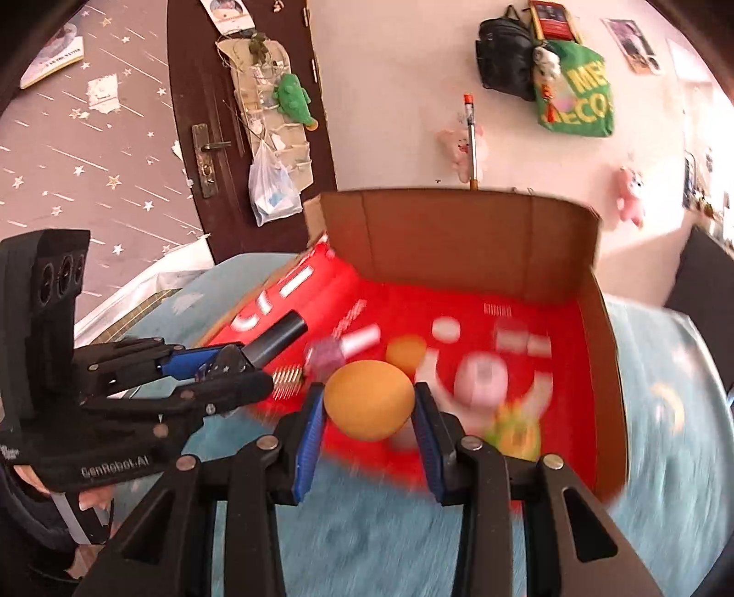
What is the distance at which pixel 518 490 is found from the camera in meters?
0.062

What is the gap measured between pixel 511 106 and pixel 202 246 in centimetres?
121.4

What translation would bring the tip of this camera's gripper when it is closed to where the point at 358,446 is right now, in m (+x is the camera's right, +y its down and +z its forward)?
(-0.008, 0.062, 0.073)

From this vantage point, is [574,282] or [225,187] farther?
[225,187]

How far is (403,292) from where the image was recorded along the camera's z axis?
0.369 m

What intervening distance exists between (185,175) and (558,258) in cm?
86.1

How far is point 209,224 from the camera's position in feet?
2.523

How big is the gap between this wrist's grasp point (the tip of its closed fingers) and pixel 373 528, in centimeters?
10.6

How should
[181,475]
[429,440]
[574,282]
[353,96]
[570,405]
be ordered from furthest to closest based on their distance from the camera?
1. [353,96]
2. [574,282]
3. [570,405]
4. [429,440]
5. [181,475]

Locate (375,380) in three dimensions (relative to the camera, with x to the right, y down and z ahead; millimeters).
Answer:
(3, 25, 111)

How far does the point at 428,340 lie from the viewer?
289 mm

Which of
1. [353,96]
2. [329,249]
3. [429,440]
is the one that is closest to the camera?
[429,440]

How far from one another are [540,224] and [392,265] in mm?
203

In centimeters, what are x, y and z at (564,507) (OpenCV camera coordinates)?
(4.9, 4.7, 4.5)

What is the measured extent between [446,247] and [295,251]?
38.30 inches

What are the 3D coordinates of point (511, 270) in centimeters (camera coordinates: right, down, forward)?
(17.0, -5.7, 29.8)

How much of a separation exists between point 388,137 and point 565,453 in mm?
1303

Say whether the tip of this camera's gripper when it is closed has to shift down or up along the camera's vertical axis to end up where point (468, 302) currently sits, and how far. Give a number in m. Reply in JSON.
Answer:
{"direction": "up", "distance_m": 0.056}

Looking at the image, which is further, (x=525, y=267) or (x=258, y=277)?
(x=258, y=277)

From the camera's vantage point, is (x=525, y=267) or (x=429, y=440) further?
(x=525, y=267)

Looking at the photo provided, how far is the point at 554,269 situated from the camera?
0.267 meters

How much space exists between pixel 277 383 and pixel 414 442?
131 mm

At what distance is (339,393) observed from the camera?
11.0cm

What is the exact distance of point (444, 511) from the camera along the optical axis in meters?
0.152

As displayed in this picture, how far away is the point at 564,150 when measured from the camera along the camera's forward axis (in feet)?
2.476

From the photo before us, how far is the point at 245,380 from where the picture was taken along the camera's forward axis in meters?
0.134

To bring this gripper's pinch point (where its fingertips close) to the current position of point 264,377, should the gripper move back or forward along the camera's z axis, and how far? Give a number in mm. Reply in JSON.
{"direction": "forward", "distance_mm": 20}
